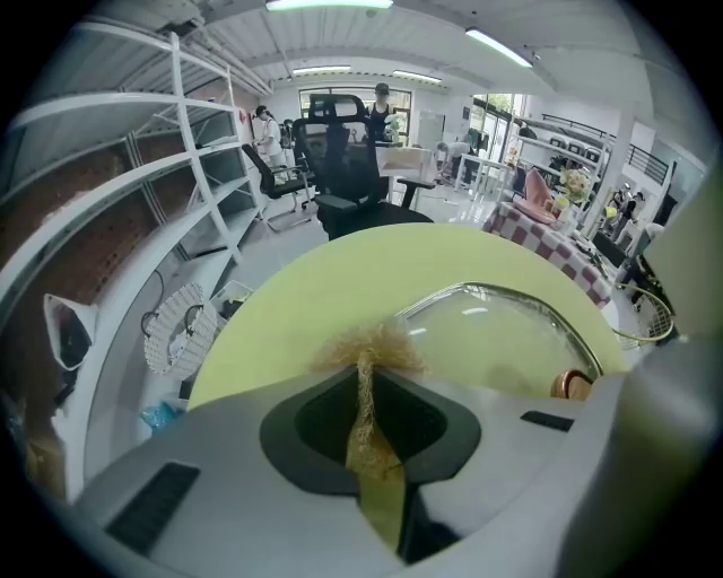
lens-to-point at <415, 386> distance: 0.08 meters
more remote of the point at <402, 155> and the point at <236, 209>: the point at <236, 209>
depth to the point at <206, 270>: 1.12 meters
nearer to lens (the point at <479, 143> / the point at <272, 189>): the point at <272, 189>
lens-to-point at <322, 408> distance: 0.07 meters
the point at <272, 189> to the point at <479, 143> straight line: 5.84 meters
